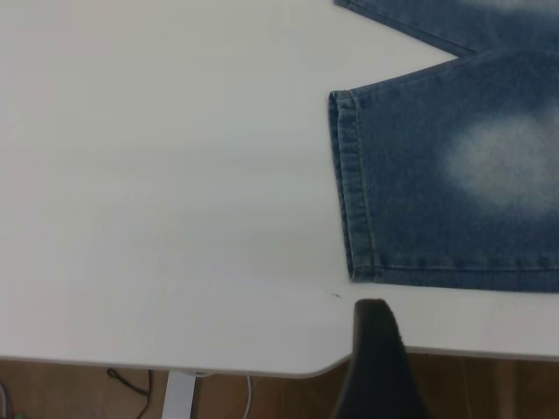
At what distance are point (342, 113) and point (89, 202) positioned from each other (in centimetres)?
22.3

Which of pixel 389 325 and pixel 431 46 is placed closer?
pixel 389 325

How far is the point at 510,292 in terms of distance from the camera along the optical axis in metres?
0.374

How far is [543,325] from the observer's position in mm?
362

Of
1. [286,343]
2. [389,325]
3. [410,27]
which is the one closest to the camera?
[389,325]

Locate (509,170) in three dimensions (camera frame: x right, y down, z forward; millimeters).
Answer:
(173, -35, 418)

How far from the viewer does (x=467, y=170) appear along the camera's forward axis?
0.420 m

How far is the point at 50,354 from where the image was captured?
0.369m

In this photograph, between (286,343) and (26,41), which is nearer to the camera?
(286,343)

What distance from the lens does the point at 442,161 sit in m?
0.426

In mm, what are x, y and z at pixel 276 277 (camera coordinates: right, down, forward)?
(-7, 45, 392)

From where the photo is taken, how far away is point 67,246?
415 mm

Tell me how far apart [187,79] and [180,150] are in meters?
0.082

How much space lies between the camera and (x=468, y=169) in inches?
16.57

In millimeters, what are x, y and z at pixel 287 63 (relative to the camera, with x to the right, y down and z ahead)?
(2, -143, 502)

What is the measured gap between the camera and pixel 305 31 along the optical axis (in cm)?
52.2

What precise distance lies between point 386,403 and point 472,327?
30.4 cm

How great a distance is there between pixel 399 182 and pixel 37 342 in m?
0.289

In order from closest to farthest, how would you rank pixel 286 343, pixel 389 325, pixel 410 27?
pixel 389 325 < pixel 286 343 < pixel 410 27

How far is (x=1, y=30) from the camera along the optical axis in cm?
54.8

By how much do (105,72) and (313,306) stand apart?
0.307m

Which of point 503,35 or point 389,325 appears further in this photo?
point 503,35

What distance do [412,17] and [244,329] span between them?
1.091 ft
